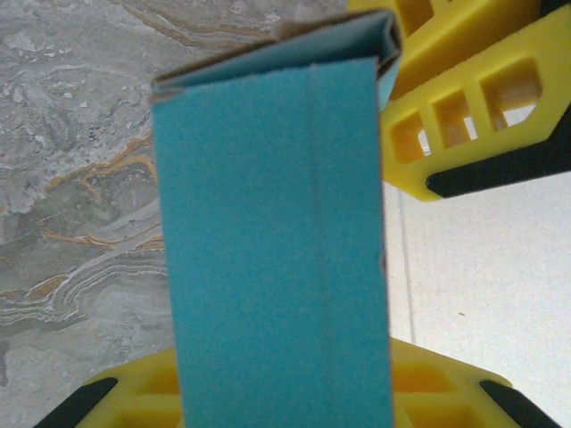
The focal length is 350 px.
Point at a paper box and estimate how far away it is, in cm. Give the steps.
Position in the image: (268, 152)
Edges: (163, 219), (382, 219)
Size in the image = 382 - 163 = 219 px
Real size ≈ 2.5 cm
Distance from the camera = focal length × real size / size in the image = 350 × 2.5 / 219 = 4.0 cm
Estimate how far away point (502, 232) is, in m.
0.185
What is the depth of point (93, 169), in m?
0.145
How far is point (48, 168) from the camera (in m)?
0.142
